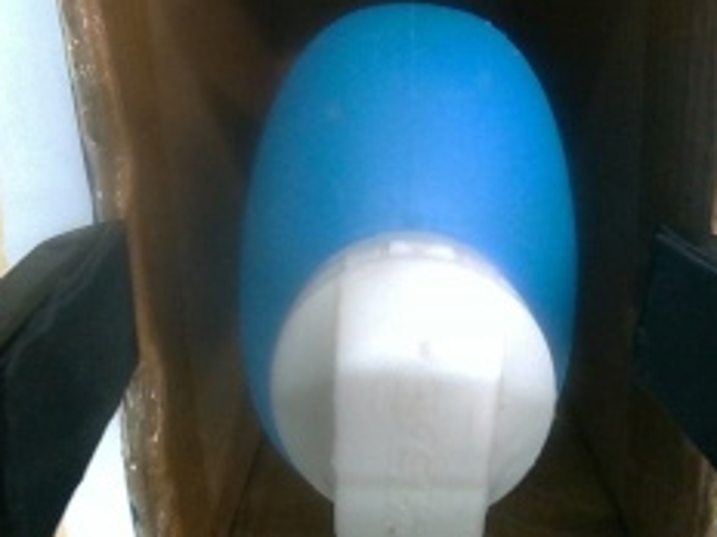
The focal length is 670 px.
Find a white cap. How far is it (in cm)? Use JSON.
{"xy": [412, 365], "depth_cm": 5.9}
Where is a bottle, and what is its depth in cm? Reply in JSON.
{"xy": [412, 251], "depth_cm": 6.8}
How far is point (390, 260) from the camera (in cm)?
6.6
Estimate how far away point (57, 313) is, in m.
0.07
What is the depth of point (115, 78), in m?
0.11
